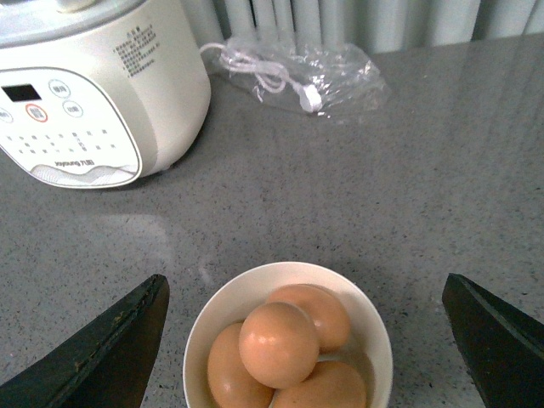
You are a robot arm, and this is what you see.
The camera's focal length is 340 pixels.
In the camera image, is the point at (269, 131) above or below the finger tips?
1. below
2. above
2. above
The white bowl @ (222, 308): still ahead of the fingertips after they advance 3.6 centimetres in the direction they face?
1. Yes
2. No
1. Yes
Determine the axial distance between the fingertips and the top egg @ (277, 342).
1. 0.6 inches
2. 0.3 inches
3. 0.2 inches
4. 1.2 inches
4. 1.2 inches
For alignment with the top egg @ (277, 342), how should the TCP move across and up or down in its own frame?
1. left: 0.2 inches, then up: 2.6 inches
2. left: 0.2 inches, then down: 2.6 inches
2. left: 0.2 inches, then down: 2.6 inches
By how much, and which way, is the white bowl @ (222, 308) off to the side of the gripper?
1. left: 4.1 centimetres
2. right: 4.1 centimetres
1. left: 4.1 centimetres
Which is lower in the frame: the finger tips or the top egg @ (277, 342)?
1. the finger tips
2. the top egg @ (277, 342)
2. the top egg @ (277, 342)
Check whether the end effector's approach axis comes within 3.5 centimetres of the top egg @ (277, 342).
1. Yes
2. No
2. No
